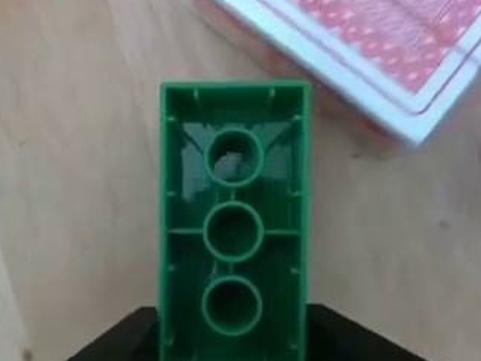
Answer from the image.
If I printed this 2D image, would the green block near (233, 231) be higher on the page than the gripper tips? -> yes
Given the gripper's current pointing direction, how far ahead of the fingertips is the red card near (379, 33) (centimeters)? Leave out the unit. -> 1.6
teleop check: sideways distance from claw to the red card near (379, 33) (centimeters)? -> right 3.3
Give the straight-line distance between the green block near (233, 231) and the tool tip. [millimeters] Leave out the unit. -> 23
